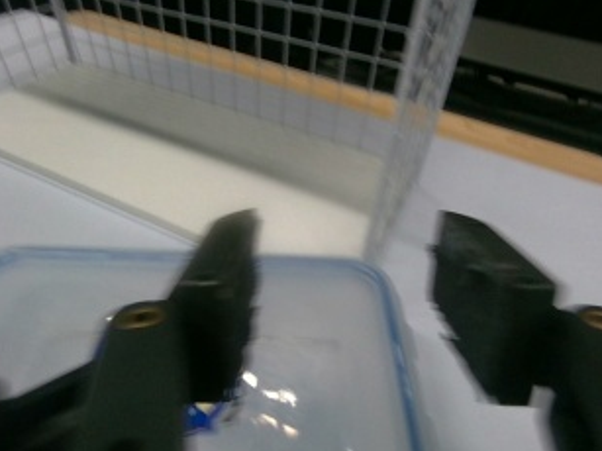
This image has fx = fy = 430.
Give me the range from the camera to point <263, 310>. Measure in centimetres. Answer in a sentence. The camera is separated from point <263, 310> by 26.4 cm.
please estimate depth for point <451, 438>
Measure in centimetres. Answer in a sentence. From the lens, point <451, 438> is about 21.5 cm away.
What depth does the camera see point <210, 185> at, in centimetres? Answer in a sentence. Seen from the camera, point <210, 185> lies at a depth of 32.9 cm.
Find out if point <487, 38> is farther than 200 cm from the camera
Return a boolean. False
